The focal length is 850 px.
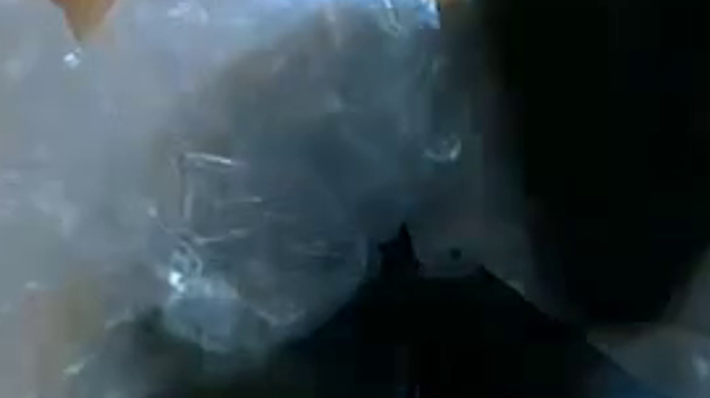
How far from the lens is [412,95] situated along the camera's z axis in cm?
10.1

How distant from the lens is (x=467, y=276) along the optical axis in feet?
0.308

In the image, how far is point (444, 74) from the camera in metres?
0.101

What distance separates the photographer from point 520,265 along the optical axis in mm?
103

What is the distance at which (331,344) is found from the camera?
76mm

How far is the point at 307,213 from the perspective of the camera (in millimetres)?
105

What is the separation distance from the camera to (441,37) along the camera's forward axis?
10.1 cm

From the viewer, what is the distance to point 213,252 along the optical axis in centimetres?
10.7

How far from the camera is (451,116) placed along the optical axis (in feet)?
0.336
